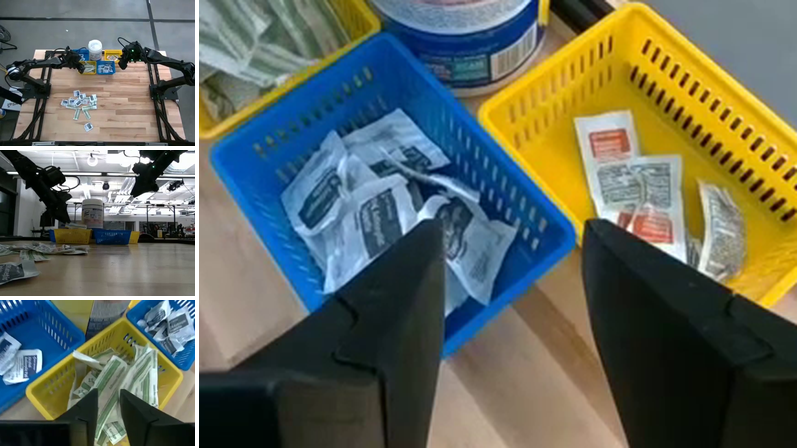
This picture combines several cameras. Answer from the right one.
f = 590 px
| range to the yellow bin at (784,158) from gripper tips | 0.23 m |
